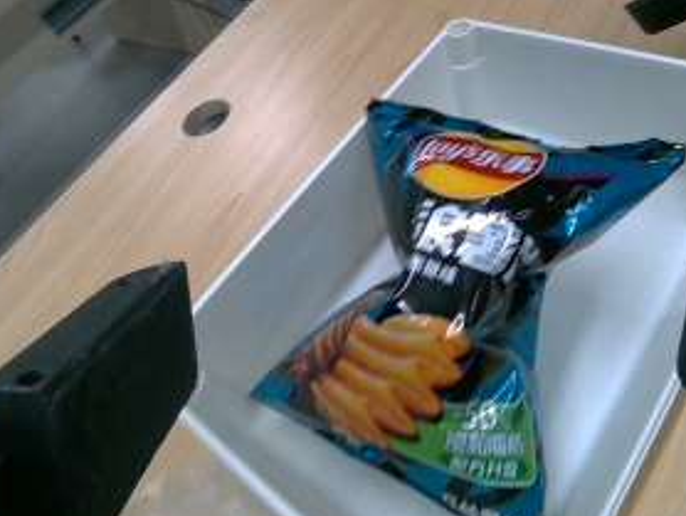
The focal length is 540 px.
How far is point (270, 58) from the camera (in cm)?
53.5
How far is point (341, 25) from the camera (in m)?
0.53
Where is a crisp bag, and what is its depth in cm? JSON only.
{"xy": [405, 378], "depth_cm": 21.6}
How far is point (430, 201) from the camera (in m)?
0.23
